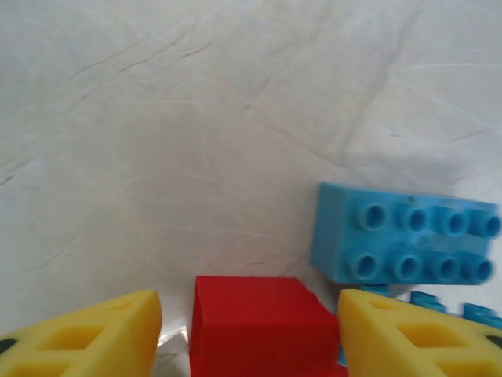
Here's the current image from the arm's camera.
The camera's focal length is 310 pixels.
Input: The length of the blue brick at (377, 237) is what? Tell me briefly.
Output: Along its longest axis, the blue brick at (377, 237) measures 6.4 centimeters.
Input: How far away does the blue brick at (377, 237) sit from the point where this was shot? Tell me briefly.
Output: Measured from the camera, the blue brick at (377, 237) is 10.1 centimeters away.
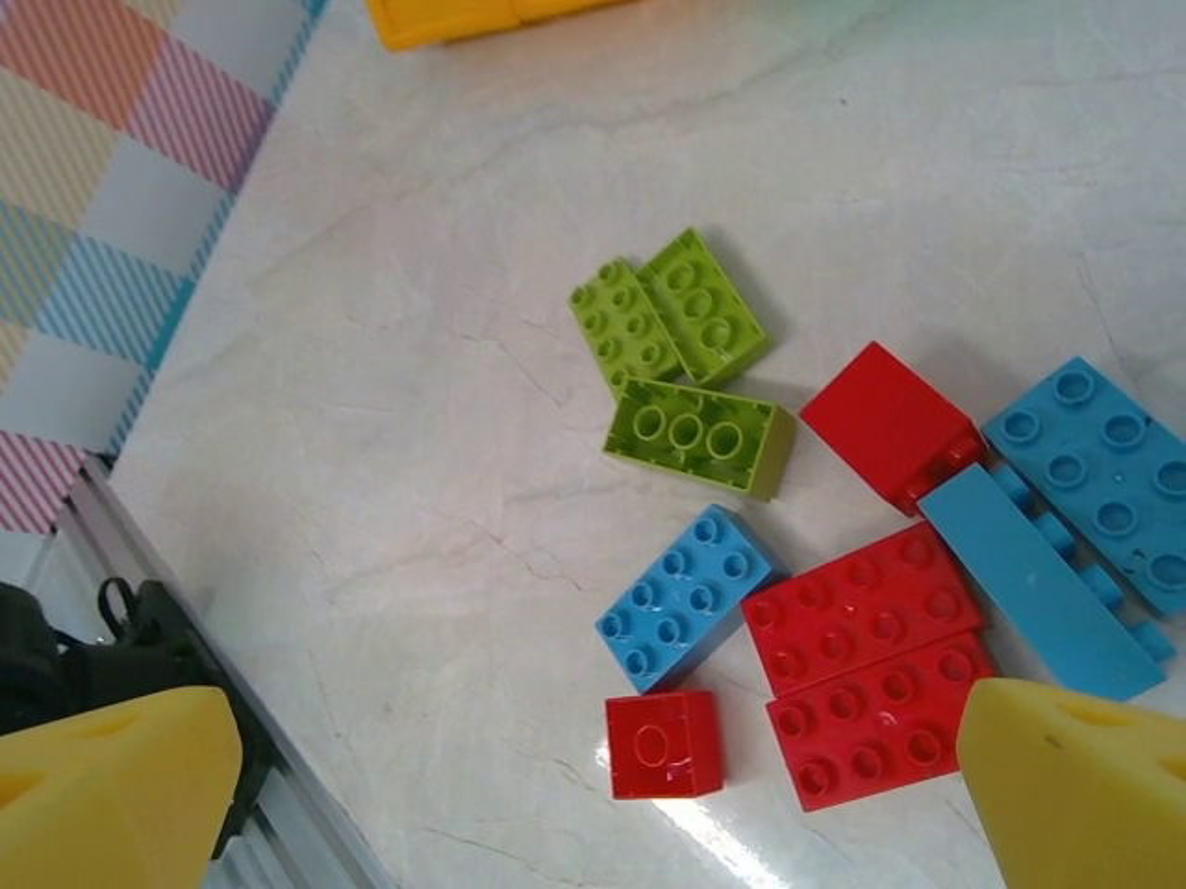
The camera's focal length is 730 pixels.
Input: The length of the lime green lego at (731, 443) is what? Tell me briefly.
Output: Along its longest axis, the lime green lego at (731, 443) measures 6.7 centimeters.
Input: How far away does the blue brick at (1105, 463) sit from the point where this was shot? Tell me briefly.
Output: Measured from the camera, the blue brick at (1105, 463) is 18.6 centimeters away.
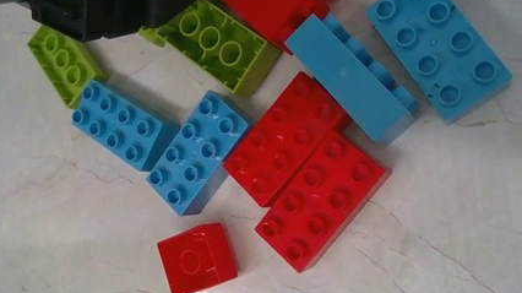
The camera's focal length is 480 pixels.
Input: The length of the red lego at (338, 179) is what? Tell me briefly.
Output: Along its longest axis, the red lego at (338, 179) measures 6.3 centimeters.
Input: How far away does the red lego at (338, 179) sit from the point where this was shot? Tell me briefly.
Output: Measured from the camera, the red lego at (338, 179) is 22.3 centimeters away.
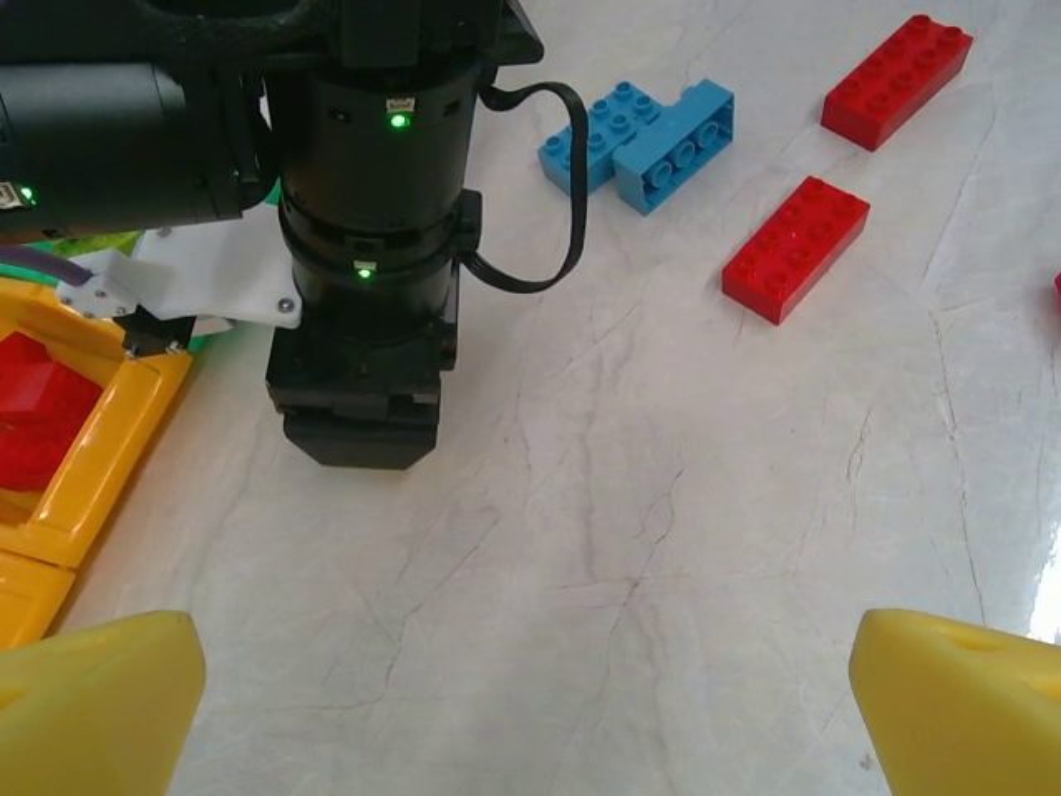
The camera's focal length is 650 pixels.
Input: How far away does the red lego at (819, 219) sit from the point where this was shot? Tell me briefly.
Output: Measured from the camera, the red lego at (819, 219) is 28.7 centimeters away.
